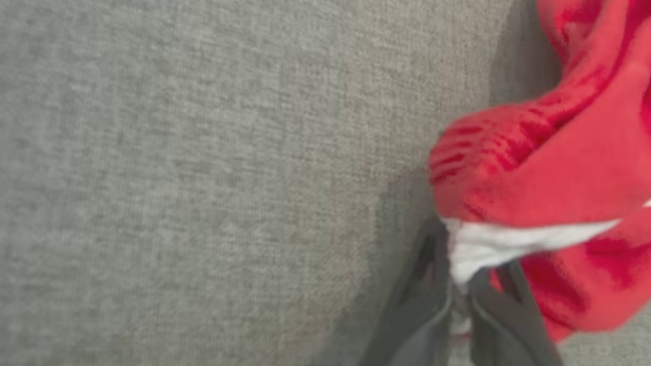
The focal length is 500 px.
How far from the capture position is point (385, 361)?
67mm

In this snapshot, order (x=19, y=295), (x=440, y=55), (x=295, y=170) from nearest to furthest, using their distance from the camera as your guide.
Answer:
(x=19, y=295), (x=295, y=170), (x=440, y=55)

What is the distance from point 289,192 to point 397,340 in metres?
0.04

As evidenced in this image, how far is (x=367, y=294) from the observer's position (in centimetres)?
10.4

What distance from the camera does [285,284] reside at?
0.325 feet

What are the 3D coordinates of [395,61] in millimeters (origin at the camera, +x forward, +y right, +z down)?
(126, 18, -31)

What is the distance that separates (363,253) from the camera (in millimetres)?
107

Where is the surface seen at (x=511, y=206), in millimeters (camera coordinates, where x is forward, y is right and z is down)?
(85, 33, 4)

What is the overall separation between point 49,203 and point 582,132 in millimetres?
94

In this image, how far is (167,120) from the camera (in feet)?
0.33

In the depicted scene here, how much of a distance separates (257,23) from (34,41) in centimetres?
4.0

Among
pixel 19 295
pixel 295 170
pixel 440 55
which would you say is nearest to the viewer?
pixel 19 295

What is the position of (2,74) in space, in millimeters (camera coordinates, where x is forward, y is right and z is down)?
(93, -51, -17)

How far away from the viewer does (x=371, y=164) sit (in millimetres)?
114

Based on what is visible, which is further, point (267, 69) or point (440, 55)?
point (440, 55)

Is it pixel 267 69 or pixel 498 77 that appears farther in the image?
pixel 498 77

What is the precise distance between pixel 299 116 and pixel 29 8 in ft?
0.16

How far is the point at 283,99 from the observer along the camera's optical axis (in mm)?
111

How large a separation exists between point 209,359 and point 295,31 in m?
0.07

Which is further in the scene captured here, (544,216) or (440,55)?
(440,55)

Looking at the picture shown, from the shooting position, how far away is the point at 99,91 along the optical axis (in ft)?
0.32

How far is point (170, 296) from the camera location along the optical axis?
9.2 cm

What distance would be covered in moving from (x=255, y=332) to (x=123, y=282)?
0.02m
